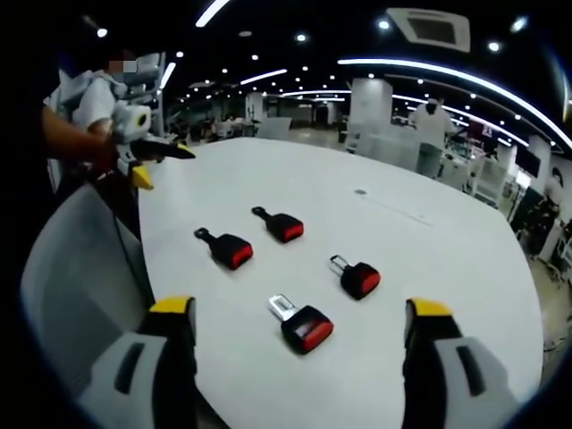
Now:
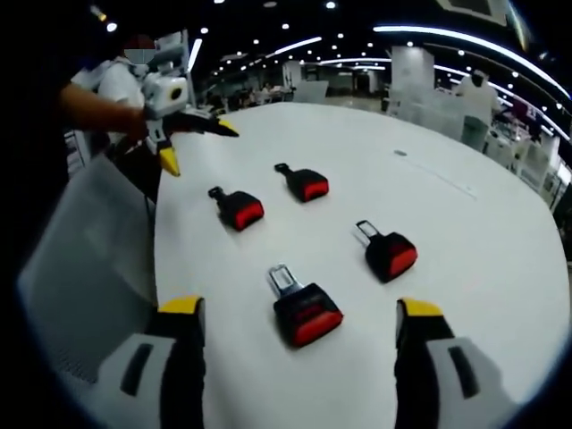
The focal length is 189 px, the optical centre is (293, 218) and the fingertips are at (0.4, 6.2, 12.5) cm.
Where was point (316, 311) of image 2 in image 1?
[315, 323]
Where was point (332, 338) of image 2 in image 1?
[327, 344]
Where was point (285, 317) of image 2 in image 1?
[291, 332]
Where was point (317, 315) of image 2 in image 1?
[316, 326]
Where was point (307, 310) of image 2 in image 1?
[307, 324]
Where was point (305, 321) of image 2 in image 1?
[308, 332]
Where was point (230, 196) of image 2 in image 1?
[219, 238]
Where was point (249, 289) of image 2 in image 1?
[255, 316]
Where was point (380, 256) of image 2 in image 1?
[352, 282]
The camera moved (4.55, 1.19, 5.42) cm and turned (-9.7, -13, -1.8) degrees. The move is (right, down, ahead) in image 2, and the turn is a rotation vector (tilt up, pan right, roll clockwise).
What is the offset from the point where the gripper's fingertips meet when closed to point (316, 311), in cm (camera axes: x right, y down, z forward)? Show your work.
Match in image 1: (315, 323)
Lens distortion: large, but it mostly cancels out here
With the camera's turn undone = (315, 323) rotated by (9.7, 13, 1.8) degrees = (354, 290)
Shift in x = 354 − 316 = 38 px
Pixels from centre = 354 − 293 = 61 px
Depth = (focal length × move right − pixels from centre × move ahead) / shift = (189 × 4.55 − 61 × 5.42) / 38 = (859.95 − 330.62) / 38 = 529.33 / 38 = 13.9 cm
Right of the camera ≈ 1.9 cm
Down from the camera ≈ 7.5 cm
Offset = (right, down, depth) − fingertips = (1.9, 7.5, 13.9) − (0.4, 6.2, 12.5) = (1.5, 1.3, 1.4) cm
Between the fingers? maybe
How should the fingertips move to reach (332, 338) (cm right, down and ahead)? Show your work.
Match in image 1: (327, 344)
Lens distortion: large, but it mostly cancels out here
With the camera's turn undone = (327, 344) rotated by (9.7, 13, 1.8) degrees = (365, 310)
Shift in x = 365 − 332 = 33 px
Pixels from centre = 365 − 293 = 72 px
Depth = (focal length × move right − pixels from centre × move ahead) / shift = (189 × 4.55 − 72 × 5.42) / 33 = (859.95 − 390.24) / 33 = 469.71 / 33 = 14.2 cm
Right of the camera ≈ 3.5 cm
Down from the camera ≈ 10.7 cm
Offset = (right, down, depth) − fingertips = (3.5, 10.7, 14.2) − (0.4, 6.2, 12.5) = (3.1, 4.5, 1.7) cm
Between the fingers? no
